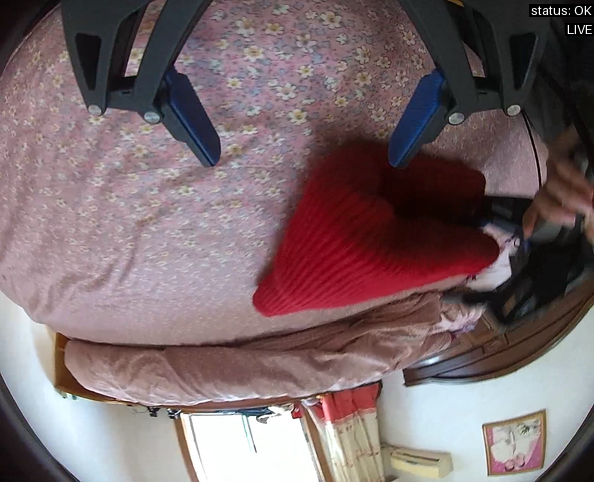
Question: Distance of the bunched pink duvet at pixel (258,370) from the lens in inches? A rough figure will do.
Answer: 19 in

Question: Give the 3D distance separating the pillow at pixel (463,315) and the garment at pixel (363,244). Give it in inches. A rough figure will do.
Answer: 37 in

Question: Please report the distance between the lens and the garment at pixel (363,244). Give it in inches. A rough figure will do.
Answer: 5 in

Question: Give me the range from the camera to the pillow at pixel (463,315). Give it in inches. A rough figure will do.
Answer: 29 in

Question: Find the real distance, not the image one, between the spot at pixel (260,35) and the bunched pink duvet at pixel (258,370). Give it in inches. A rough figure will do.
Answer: 24 in

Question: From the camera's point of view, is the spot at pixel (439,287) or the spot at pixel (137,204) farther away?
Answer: the spot at pixel (439,287)

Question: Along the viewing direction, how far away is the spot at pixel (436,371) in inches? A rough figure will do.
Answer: 53 in

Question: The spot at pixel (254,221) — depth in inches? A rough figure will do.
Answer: 8 in

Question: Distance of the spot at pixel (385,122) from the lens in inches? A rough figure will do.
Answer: 6 in

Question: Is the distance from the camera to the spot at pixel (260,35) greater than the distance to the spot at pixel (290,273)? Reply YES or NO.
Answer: NO

